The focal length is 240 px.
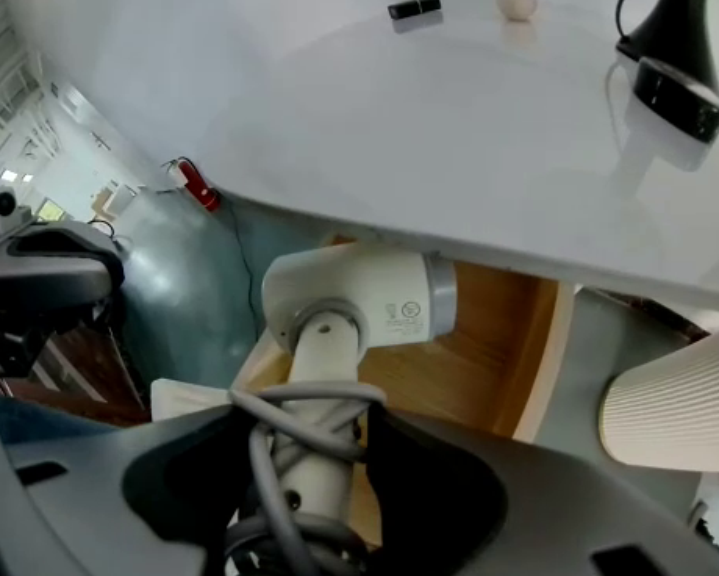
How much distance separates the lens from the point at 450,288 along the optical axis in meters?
0.127

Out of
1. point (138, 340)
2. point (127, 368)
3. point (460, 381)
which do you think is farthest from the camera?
point (138, 340)

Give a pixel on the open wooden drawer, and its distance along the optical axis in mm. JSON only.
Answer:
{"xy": [493, 349], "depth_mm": 246}

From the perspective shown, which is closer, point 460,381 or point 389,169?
point 389,169

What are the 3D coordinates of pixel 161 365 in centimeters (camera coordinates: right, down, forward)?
(-119.6, 48.2, 111.5)

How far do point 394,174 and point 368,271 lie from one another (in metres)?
0.059

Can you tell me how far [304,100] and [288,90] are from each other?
0.050 meters

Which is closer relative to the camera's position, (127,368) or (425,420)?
(425,420)

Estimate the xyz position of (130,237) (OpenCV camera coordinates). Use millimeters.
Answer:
(-2752, -650, 2076)

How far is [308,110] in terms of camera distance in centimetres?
12.2

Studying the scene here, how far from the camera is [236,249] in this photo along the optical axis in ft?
4.484

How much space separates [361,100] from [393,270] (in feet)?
0.303

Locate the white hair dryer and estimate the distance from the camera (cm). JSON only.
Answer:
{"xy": [360, 301], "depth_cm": 12.4}

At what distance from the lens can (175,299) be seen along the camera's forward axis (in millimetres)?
1333

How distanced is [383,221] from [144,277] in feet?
7.875

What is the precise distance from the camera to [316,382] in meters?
0.085

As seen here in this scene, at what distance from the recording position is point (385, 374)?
26.4 cm

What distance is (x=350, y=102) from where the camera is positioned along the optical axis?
4.41 inches

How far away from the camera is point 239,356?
3.420 feet
